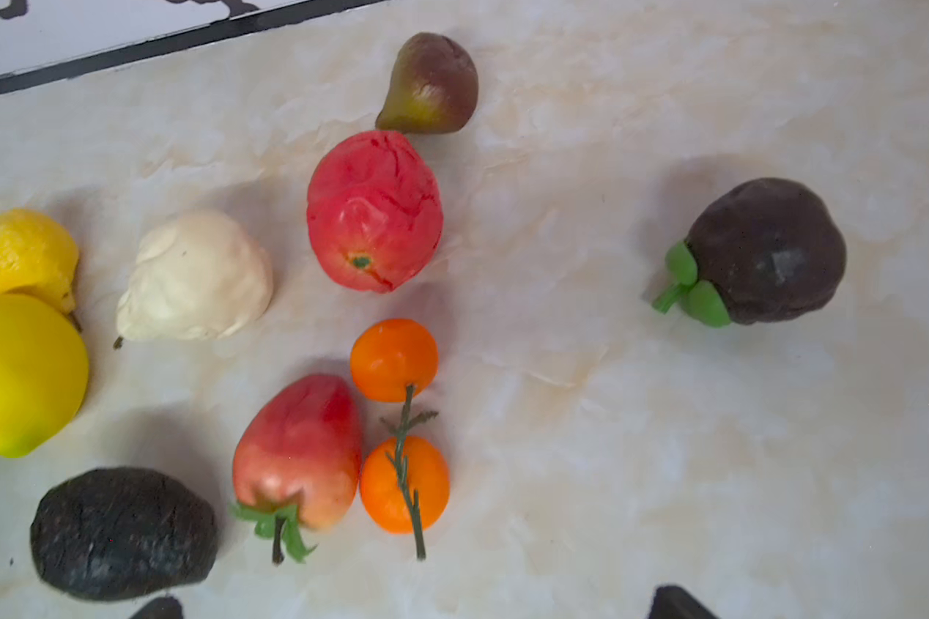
After turning the picture upside down, would the mangosteen end up nearer the top edge than the oranges?
Answer: No
Which side should I shove the mangosteen from, right or left, so it slides out of the frame across the more distant side edge?
Answer: Right
Splitting the picture with one vertical line so the red apple and the avocado land on different sides, which side gets the red apple: left or right?
Answer: Right
If paper is unrolled rightward across the image from beyond both, which of the mangosteen or the red apple vanishes under it first?
Answer: The red apple
Reading this image like a line of Arabic text, which would you reach first, the oranges or the avocado?
Answer: The oranges
